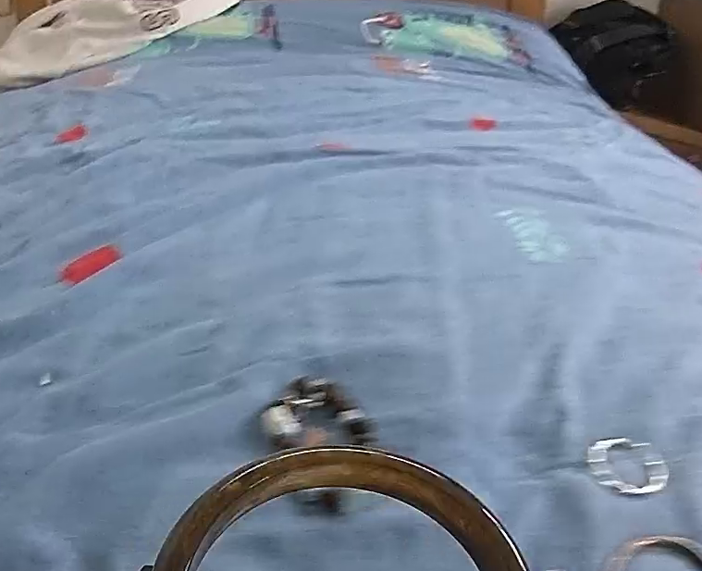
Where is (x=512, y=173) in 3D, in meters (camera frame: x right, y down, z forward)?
(0.173, -0.128, 0.598)

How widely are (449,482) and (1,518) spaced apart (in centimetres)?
20.9

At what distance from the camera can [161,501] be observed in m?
0.22

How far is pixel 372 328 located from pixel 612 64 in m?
1.51

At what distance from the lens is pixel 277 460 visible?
110 millimetres

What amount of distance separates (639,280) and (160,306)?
1.205ft

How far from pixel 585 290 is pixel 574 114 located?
0.65 meters

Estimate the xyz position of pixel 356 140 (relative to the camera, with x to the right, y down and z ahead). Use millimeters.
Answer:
(6, -167, 634)

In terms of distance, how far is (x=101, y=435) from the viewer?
0.825 ft

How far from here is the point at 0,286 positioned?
1.187 ft

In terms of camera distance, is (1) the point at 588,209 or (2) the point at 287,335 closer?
(2) the point at 287,335

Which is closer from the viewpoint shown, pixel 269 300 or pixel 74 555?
pixel 74 555

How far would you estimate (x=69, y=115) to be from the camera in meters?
0.75

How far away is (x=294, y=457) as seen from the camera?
111 mm

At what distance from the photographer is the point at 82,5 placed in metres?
1.14

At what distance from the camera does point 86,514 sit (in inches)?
8.37

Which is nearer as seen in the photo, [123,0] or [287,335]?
[287,335]

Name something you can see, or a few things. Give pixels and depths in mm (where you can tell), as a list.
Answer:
- bed [249, 240]: 420 mm
- clear glassy bracelet [627, 464]
